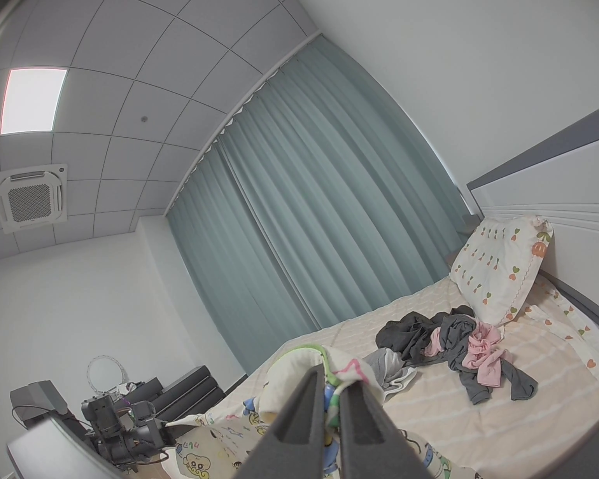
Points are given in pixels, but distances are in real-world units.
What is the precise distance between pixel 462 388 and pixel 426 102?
127.2 cm

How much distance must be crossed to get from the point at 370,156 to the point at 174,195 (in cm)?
287.4

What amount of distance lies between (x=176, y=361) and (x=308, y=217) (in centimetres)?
272.8

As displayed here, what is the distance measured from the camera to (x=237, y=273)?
2.399 metres

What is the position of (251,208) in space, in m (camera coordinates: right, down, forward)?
(-0.522, -0.332, 2.183)

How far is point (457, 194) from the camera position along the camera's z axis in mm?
1243

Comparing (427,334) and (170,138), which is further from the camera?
(170,138)

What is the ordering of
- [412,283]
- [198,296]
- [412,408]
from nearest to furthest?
[412,408] < [412,283] < [198,296]

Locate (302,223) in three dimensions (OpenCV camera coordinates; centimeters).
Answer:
(2.6, -14.8, 190.0)

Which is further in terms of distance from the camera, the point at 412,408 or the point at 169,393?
the point at 169,393

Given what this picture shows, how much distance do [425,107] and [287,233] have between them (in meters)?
1.526

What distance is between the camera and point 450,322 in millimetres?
465

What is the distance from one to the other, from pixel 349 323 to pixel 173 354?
263.6 cm

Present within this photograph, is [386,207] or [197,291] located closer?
[386,207]

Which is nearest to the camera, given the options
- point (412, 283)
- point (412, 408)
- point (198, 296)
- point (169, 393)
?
point (412, 408)

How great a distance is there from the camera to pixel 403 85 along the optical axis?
0.964 meters

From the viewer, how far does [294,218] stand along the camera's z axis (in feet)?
6.350

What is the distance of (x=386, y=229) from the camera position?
1532mm

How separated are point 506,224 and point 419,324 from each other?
504 mm

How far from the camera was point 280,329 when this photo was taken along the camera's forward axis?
2178mm

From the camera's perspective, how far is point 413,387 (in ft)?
1.482

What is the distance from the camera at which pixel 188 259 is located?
2921 millimetres

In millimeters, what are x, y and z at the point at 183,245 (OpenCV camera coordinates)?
(-1799, 57, 2942)
